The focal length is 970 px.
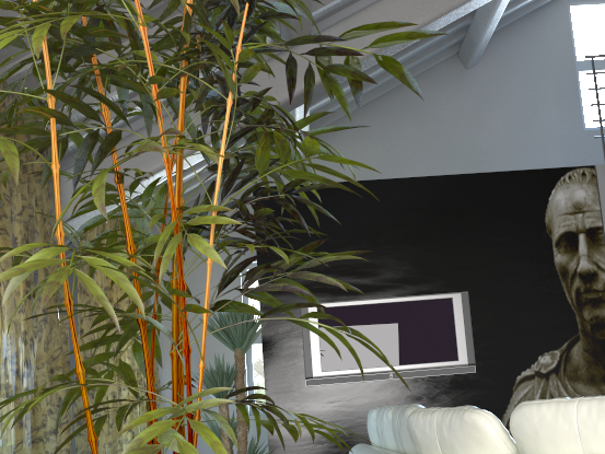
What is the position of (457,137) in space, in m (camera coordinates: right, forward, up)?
(1.57, 9.68, 0.90)

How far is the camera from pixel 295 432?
2.38 meters

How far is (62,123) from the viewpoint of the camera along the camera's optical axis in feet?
6.62

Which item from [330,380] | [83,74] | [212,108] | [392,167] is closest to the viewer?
[83,74]

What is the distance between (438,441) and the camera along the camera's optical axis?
2.81 m

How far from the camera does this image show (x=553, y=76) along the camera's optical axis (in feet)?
32.2

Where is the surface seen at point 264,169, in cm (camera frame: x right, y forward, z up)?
(-7, 182, 11)

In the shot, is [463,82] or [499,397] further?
[463,82]

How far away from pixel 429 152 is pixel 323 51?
776cm

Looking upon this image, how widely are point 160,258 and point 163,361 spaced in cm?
720

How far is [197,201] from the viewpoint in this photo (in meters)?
2.17

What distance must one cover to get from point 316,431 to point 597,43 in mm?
8591

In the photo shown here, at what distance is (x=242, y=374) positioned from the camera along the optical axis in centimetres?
632

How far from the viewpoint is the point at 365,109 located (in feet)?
31.9

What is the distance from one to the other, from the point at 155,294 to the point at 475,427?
991 mm

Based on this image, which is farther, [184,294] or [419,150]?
[419,150]

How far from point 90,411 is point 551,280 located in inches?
246

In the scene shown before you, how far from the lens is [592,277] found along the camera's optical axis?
773cm

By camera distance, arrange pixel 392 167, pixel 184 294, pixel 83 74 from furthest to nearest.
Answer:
pixel 392 167, pixel 83 74, pixel 184 294

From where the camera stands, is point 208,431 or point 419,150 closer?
point 208,431

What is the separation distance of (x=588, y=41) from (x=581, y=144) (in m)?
1.19

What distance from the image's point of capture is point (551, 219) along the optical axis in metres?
7.82

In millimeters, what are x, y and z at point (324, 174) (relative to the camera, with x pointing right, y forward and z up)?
(220, 9608, 520)
